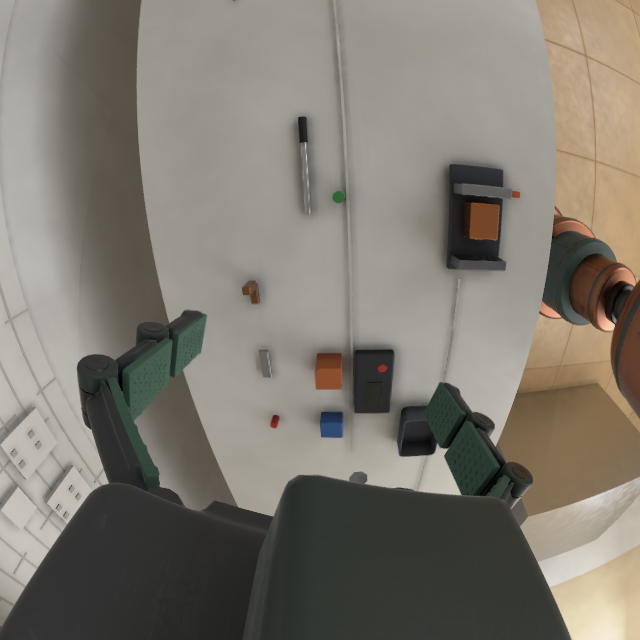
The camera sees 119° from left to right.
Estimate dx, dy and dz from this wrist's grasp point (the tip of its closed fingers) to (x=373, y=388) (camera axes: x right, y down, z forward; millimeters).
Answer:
(97, 98, 379)

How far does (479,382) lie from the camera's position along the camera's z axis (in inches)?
21.65

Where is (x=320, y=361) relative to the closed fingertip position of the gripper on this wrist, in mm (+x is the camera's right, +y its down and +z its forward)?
(0, 44, 354)

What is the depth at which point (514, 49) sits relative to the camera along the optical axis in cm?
28.6

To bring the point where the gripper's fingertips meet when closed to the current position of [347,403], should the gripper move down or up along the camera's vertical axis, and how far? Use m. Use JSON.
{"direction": "down", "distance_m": 0.138}

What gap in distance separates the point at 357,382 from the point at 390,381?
0.060m

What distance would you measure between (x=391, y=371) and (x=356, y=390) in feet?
0.247

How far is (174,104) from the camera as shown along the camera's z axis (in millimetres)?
379

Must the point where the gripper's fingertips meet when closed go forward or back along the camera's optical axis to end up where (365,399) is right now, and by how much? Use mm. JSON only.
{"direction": "forward", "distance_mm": 395}

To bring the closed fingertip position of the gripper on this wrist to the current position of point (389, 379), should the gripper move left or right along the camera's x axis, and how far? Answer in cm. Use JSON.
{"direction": "right", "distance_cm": 12.5}

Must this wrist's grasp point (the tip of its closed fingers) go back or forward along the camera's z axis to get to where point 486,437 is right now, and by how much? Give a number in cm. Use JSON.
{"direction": "back", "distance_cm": 4.7}

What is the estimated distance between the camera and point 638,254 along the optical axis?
1.137 m

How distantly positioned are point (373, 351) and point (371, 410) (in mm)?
130

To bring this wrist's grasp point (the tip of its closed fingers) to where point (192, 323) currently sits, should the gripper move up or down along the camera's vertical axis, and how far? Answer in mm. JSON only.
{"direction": "up", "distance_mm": 26}

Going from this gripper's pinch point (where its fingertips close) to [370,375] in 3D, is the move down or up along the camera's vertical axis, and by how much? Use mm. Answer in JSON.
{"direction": "down", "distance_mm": 72}

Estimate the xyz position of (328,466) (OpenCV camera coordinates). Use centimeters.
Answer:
(2.1, 35.4, 68.7)

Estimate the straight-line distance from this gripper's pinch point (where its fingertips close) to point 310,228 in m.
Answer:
0.333

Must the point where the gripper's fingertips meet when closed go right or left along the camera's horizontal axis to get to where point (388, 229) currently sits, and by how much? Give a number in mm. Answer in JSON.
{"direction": "right", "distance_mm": 103}

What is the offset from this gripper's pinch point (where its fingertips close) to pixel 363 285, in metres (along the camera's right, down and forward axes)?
(0.069, -0.083, 0.319)

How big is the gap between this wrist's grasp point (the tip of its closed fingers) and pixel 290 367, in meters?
0.408
